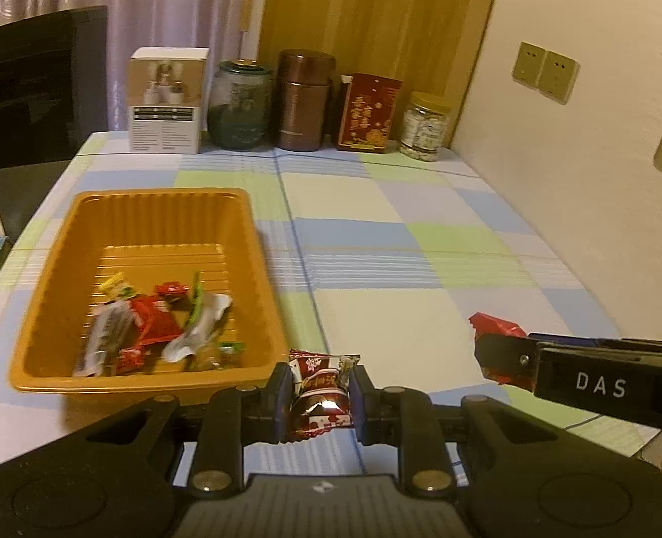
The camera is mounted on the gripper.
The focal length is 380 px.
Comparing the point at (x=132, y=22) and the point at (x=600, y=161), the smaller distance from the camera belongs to the point at (x=600, y=161).
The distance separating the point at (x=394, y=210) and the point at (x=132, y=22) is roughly 1.39 m.
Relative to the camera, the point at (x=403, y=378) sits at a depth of 0.35 m.
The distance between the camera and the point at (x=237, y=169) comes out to 0.62 m.
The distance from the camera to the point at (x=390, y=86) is 0.69 m.
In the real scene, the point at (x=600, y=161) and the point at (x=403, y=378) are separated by 0.50 m, point to point.
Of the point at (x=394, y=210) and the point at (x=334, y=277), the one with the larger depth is the point at (x=394, y=210).
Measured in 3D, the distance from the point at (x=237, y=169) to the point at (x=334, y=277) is 0.30 m.
